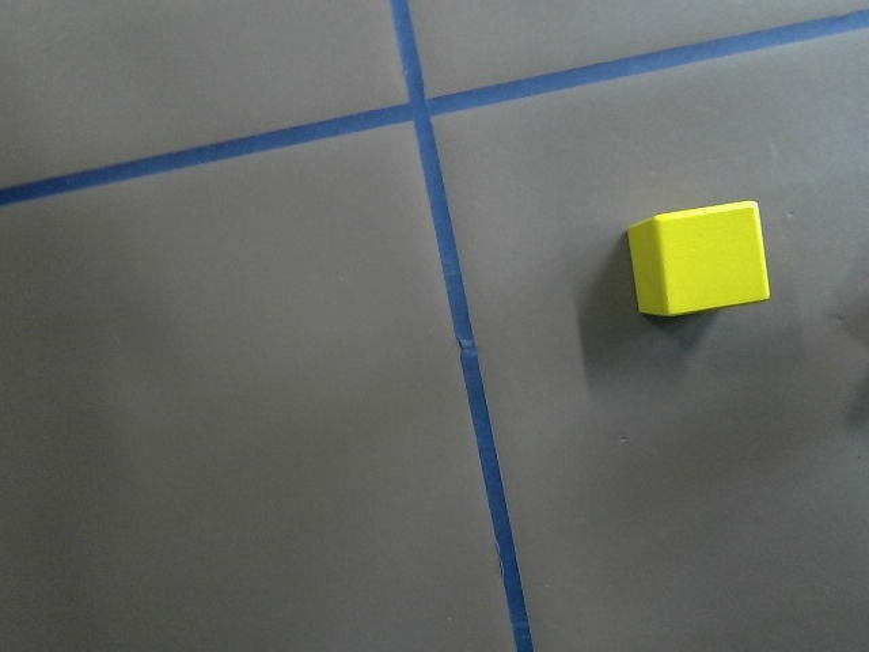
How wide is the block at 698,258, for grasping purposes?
6.6 cm
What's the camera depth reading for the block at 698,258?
Roughly 30.7 cm from the viewpoint.
